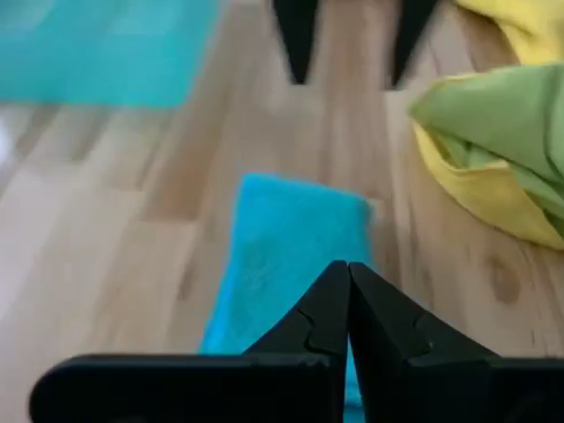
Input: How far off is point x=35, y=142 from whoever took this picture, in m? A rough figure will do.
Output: That's 0.30 meters.
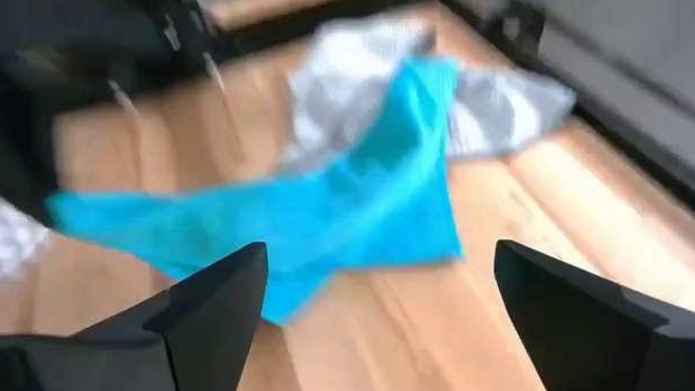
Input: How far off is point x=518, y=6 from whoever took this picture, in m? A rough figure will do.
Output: That's 0.41 meters.
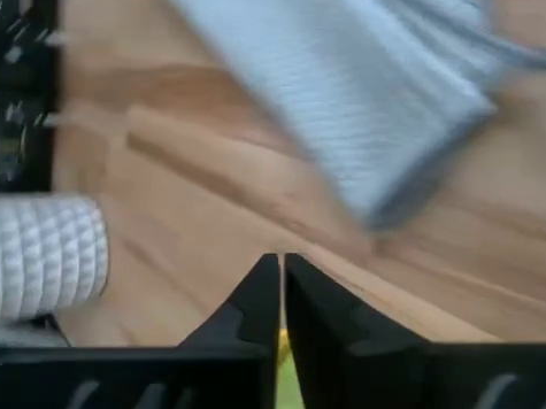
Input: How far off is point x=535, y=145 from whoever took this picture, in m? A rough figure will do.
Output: That's 0.15 meters.
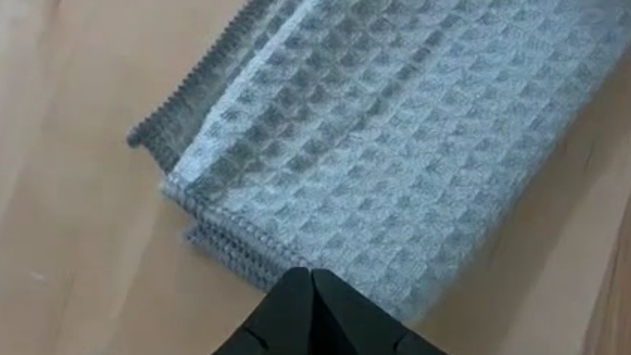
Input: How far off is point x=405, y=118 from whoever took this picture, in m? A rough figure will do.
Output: That's 0.16 meters.
